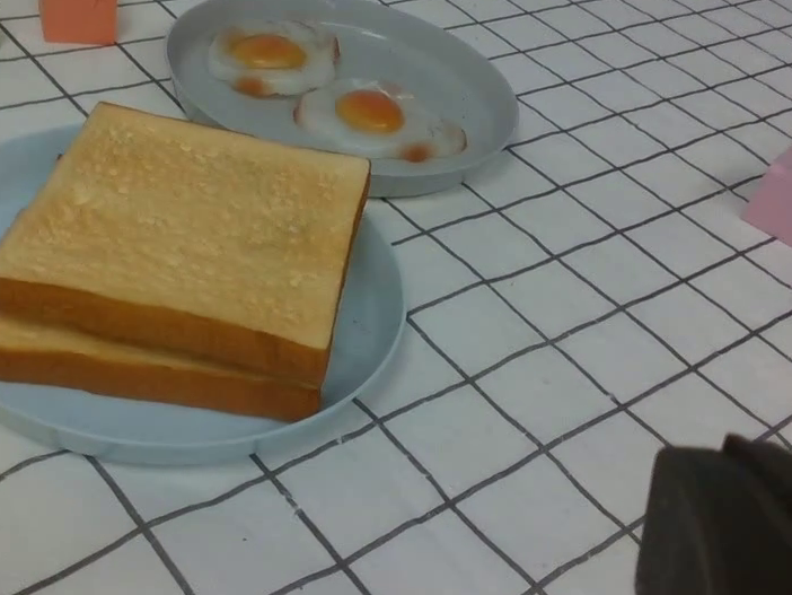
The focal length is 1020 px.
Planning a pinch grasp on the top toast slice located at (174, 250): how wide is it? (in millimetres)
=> Roughly 116 millimetres.
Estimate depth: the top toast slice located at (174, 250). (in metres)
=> Roughly 0.361 metres from the viewpoint.
